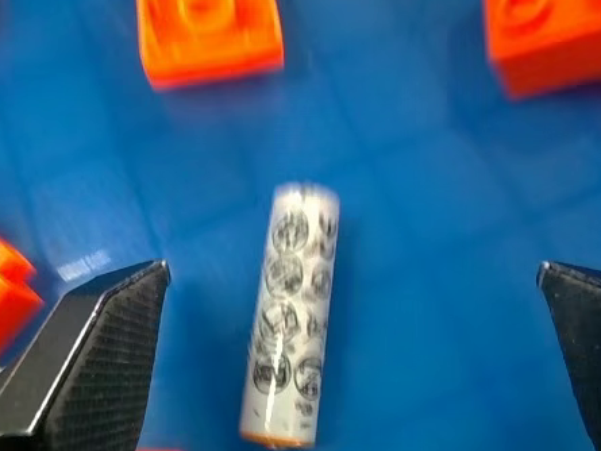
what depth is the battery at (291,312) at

10.2 cm

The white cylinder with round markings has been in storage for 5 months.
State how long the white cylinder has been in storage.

The white cylinder has been in storage for 5 months.

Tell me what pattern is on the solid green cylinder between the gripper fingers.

The cylinder between the gripper fingers is white rather than green, and it has dark round markings on it.

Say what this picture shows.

A white cylinder with dark round markings and an orange end lies on a blue surface between two black gripper fingers, with bright orange-red blocks around it.

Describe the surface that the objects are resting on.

The objects are on a blue surface marked with faint grid lines.

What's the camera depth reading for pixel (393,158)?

12.7 cm

